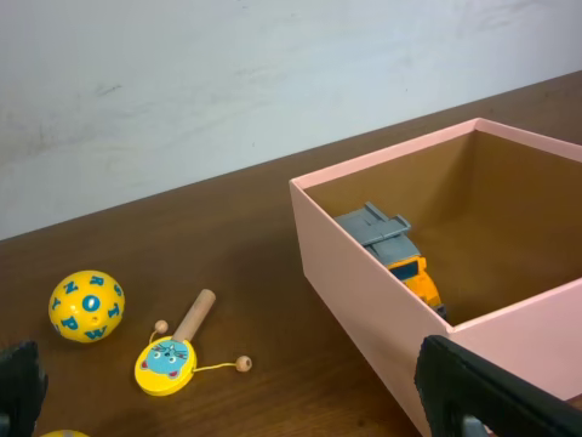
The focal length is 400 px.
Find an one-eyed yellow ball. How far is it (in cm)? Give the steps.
Position in the image: (89, 296)
Edge pixels: (49, 306), (124, 306)
Apparent size = 124 - 49 = 75 px
Physical size ~ 6.2 cm
Distance from the camera = focal length * physical size / apparent size = 400 * 6.2 / 75 = 33.1 cm
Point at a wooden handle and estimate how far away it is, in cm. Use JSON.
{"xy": [197, 315], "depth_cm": 34.6}
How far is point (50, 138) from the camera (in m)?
0.555
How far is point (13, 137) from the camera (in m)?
0.544
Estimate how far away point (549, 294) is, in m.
0.174
